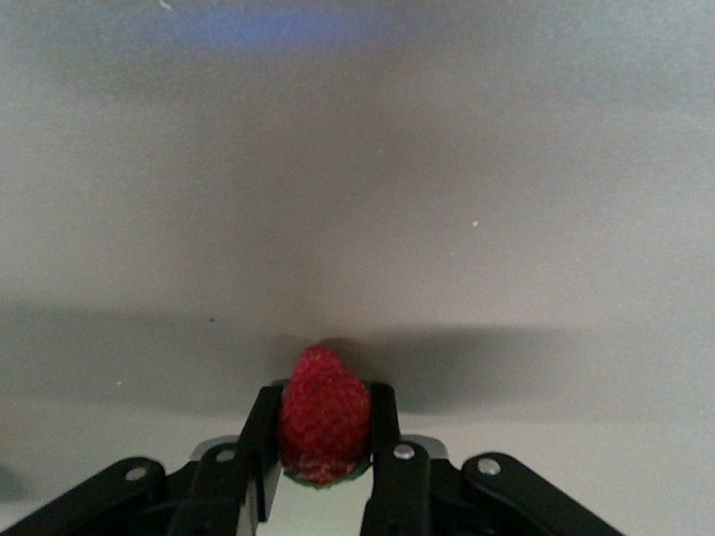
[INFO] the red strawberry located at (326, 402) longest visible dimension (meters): 0.04
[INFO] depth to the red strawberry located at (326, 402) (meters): 0.14
